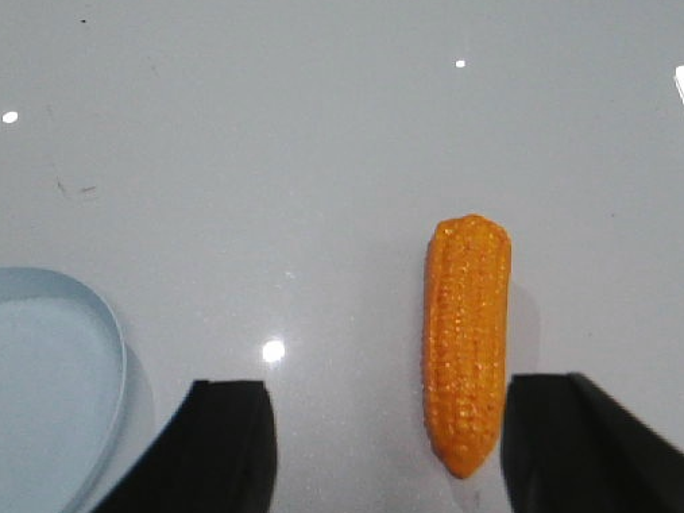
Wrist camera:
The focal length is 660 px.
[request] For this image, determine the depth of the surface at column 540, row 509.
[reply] 4 inches
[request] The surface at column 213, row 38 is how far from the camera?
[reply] 22 inches
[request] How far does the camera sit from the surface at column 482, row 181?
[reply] 17 inches
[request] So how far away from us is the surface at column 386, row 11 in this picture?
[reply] 22 inches
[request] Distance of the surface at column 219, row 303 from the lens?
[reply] 16 inches
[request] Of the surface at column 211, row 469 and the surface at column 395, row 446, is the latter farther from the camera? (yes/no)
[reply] Yes
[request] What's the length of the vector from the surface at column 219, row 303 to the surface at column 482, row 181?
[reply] 7 inches
